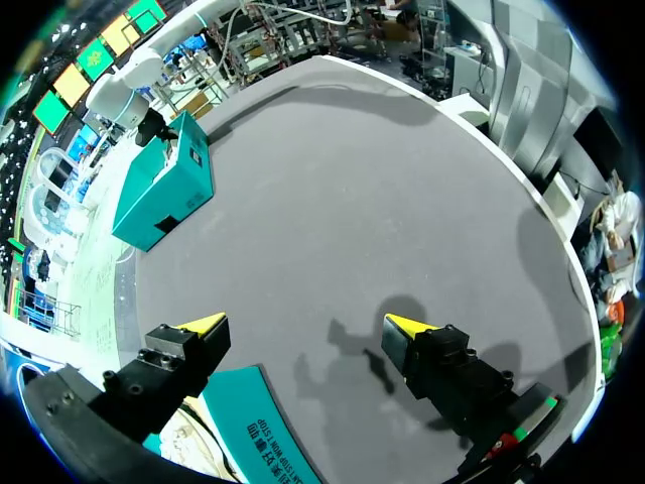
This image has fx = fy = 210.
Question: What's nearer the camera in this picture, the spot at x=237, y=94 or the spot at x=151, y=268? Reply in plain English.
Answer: The spot at x=151, y=268 is nearer the lens.

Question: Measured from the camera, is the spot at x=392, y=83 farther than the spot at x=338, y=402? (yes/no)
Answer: yes

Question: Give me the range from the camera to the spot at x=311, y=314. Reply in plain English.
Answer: Approximately 12.2 inches.

